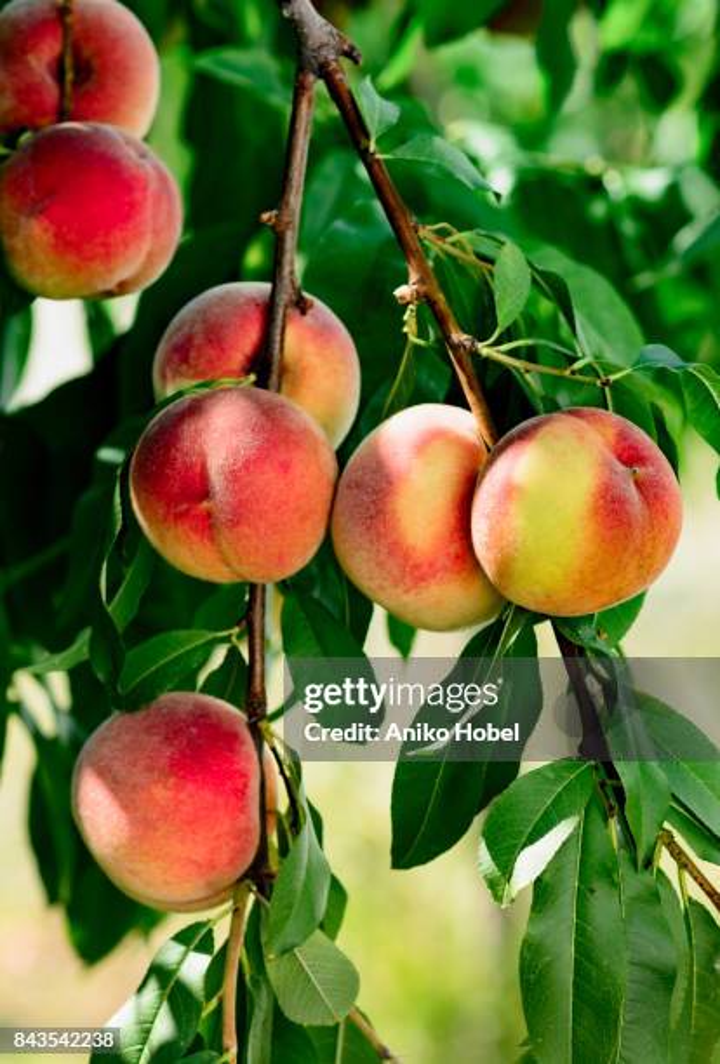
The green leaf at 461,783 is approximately 1.5 inches in width.
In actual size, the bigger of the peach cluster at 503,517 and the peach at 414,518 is the peach cluster.
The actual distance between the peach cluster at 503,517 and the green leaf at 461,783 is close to 4.6 inches.
